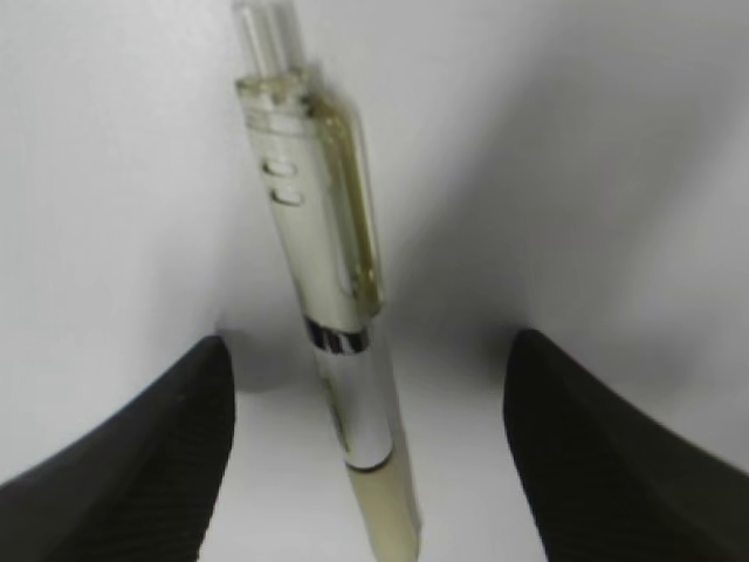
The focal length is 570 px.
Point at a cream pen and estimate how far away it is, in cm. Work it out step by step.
Pixel: (334, 293)
Edge pixels: (294, 290), (380, 267)
Size in pixels = sqrt((380 - 294)^2 + (290 - 267)^2) = 89 px
Real size ≈ 1.6 cm
Distance = focal length * real size / size in pixels = 570 * 1.6 / 89 = 10.2 cm
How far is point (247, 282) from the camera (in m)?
0.110
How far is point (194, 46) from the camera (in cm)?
8.8
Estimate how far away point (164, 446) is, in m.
0.085
